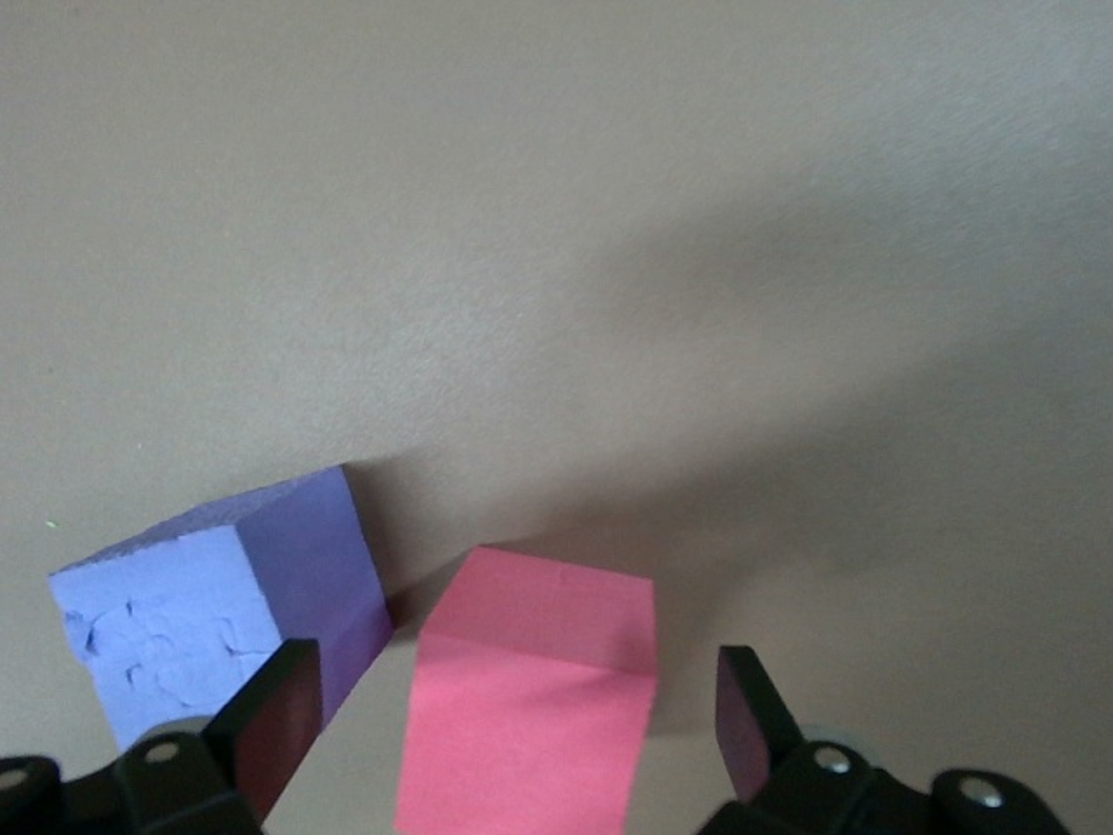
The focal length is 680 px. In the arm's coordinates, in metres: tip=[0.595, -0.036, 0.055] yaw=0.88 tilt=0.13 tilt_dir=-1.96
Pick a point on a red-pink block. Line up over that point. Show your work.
Red-pink block: at (531, 696)
Spot straight below the gripper: (520, 678)
Gap right in the image: about 0.002 m
Gap up in the image: about -0.004 m
Image right, in the arm's axes = (cos(yaw), sin(yaw)) = (cos(0.88), sin(0.88)) = (0.637, 0.771)
Image up, in the arm's axes = (-sin(yaw), cos(yaw)) = (-0.771, 0.637)
Move = gap right * image right + gap up * image up = 0.002 * (0.637, 0.771) + (-0.004) * (-0.771, 0.637) = (0.004, -0.001) m
Target = tip + move = (0.595, -0.036) + (0.004, -0.001) = (0.599, -0.037) m
Length of the move = sqrt(0.004^2 + (-0.001)^2) = 0.004 m
Already lined up (within 0.02 m)? 0.004 < 0.02, so yes
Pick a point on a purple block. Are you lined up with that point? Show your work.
Purple block: at (226, 609)
Spot straight below the gripper: (520, 678)
Gap right in the image: about -0.076 m
Gap up in the image: about 0.015 m
Image right, in the arm's axes = (cos(yaw), sin(yaw)) = (cos(0.88), sin(0.88)) = (0.637, 0.771)
Image up, in the arm's axes = (-sin(yaw), cos(yaw)) = (-0.771, 0.637)
Move = gap right * image right + gap up * image up = -0.076 * (0.637, 0.771) + 0.015 * (-0.771, 0.637) = (-0.060, -0.049) m
Target = tip + move = (0.595, -0.036) + (-0.060, -0.049) = (0.535, -0.085) m
Length of the move = sqrt((-0.060)^2 + (-0.049)^2) = 0.077 m
Lined up (within 0.02 m)? 0.077 >= 0.02, so no
